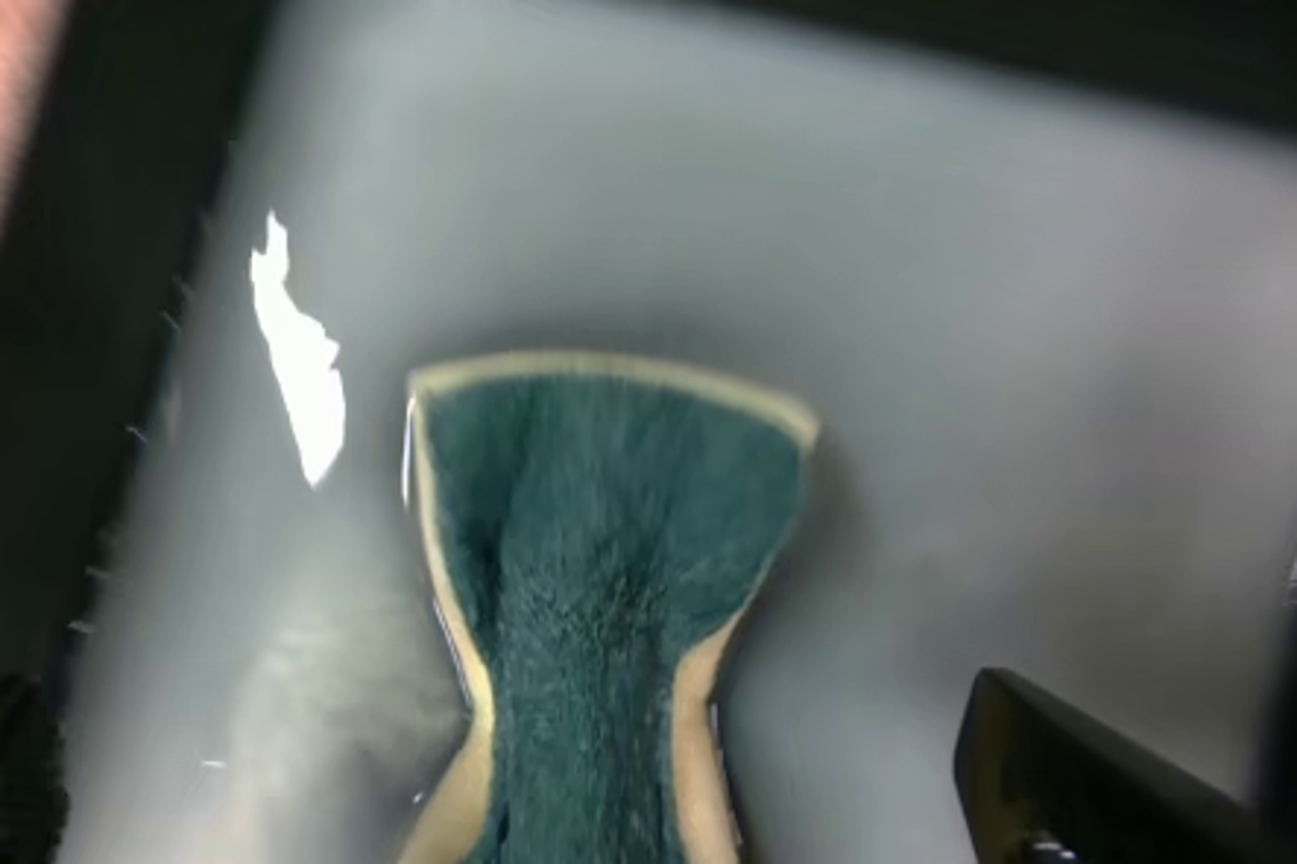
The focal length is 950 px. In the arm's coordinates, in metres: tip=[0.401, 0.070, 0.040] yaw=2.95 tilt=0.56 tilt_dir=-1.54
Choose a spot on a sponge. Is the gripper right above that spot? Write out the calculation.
Sponge: pixel (598, 839)
Where the gripper would land: (525, 681)
Gap right in the image ≈ 0.009 m
Gap up in the image ≈ -0.018 m
Image right, in the arm's axes = (cos(yaw), sin(yaw)) = (cos(2.95), sin(2.95)) = (-0.982, 0.190)
Image up, in the arm's axes = (-sin(yaw), cos(yaw)) = (-0.190, -0.982)
Move = gap right · image right + gap up · image up = 0.009 · (-0.982, 0.190) + (-0.018) · (-0.190, -0.982) = (-0.005, 0.019) m
Goal = tip + move = (0.401, 0.070) + (-0.005, 0.019) = (0.396, 0.089) m
Length of the move = √((-0.005)² + 0.019²) = 0.01965 m
Lined up (within 0.02 m)? 0.01965 < 0.02, so yes
